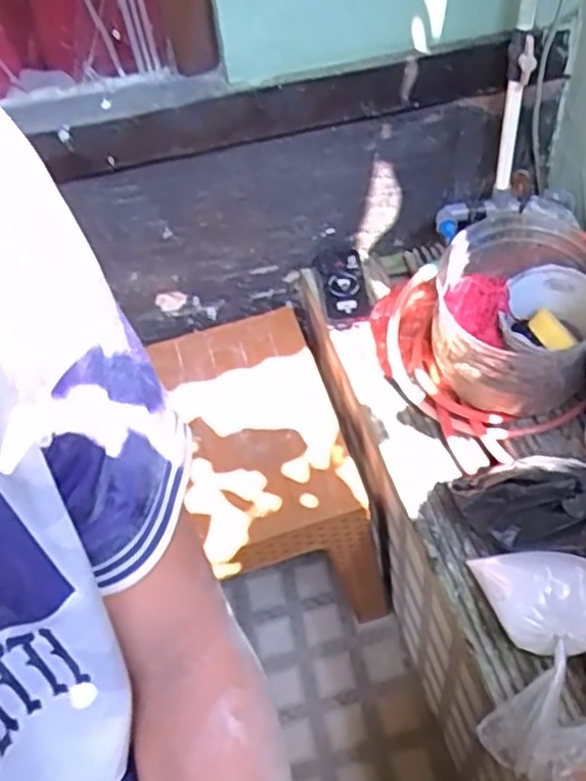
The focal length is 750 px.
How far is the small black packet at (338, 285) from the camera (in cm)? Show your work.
Edge pixels: (333, 249), (348, 320)
Actual size ≈ 12.6 cm
Size in pixels = sqrt((348 - 333)^2 + (320 - 249)^2) = 73 px
Depth = focal length * actual size / size in pixels = 750 * 12.6 / 73 = 129.5 cm
